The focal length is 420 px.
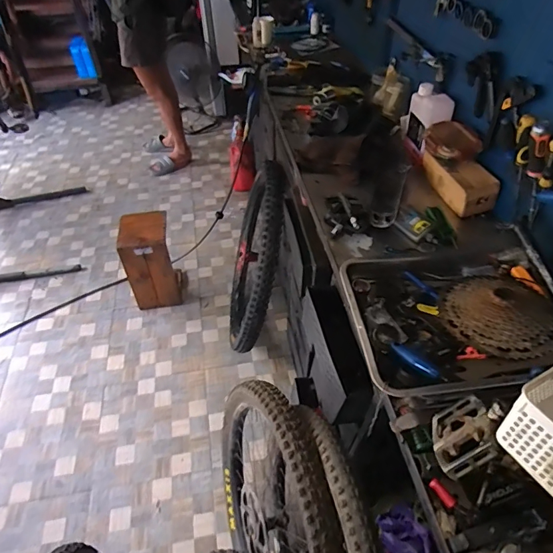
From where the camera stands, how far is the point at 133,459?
147.2cm

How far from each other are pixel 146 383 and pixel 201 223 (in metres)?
0.973

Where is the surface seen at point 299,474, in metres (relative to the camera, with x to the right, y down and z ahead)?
(0.043, 0.374, 0.799)

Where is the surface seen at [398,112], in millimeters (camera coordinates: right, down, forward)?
(380, -511, 1317)

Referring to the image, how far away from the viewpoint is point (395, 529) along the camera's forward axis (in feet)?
3.428

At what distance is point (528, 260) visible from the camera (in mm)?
796

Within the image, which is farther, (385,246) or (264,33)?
(264,33)

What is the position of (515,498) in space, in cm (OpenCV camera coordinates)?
(33.0, 30.7, 58.3)

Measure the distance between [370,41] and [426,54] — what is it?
1.814 feet

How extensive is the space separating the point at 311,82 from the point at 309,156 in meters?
0.504

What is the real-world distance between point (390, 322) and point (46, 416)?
143.4cm

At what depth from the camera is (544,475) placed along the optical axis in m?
0.461

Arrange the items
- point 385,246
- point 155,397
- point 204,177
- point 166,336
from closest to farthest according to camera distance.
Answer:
point 385,246, point 155,397, point 166,336, point 204,177

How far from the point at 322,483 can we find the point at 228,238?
164.7 centimetres

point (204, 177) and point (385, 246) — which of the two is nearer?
point (385, 246)

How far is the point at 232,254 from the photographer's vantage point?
7.152 ft

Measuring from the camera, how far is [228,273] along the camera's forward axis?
212.1cm

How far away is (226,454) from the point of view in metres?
1.287

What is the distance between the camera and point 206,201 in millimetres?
2397

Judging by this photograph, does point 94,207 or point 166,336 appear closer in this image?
point 166,336

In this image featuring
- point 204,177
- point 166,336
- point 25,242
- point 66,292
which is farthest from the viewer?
point 204,177

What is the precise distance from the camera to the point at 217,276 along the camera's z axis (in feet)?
6.909

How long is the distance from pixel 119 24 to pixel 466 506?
2.344 meters
